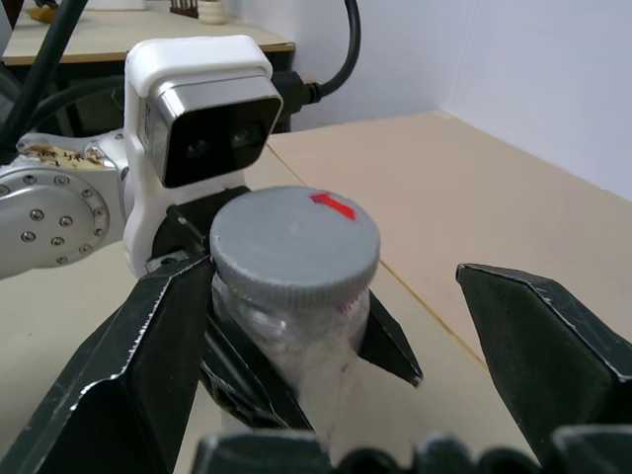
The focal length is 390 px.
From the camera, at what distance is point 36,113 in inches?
5.20

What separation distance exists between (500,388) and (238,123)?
0.105m

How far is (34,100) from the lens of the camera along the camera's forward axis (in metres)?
0.123

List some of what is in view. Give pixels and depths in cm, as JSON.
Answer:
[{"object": "grey lid", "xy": [294, 242], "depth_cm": 10.3}]

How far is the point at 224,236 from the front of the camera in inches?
4.21

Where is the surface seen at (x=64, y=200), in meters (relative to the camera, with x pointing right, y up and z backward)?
(-0.115, 0.017, -0.179)

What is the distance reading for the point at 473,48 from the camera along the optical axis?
2.217 feet

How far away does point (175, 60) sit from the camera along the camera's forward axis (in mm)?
113

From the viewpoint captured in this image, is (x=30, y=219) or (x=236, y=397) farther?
(x=30, y=219)

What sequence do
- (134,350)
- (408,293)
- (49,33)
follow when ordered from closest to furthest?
(134,350) < (49,33) < (408,293)

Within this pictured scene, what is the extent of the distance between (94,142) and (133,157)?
77mm

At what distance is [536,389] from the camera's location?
0.236 feet

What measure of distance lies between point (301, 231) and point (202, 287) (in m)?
0.033

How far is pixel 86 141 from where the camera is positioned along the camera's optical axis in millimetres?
198

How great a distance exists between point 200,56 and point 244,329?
8.2cm

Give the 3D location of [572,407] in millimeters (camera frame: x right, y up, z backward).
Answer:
(43, -28, -64)

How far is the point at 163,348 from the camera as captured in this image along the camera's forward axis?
0.218 feet

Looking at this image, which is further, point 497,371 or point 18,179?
point 18,179
